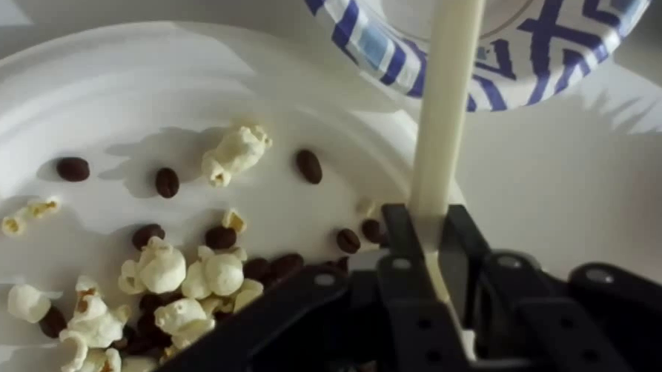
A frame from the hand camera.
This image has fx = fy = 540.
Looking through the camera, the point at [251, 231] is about 20 centimeters away.
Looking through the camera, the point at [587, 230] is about 25 centimeters away.
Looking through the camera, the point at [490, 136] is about 23 centimeters away.
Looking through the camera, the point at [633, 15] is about 20 centimeters away.
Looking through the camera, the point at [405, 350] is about 9 centimeters away.
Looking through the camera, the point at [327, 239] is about 21 centimeters away.
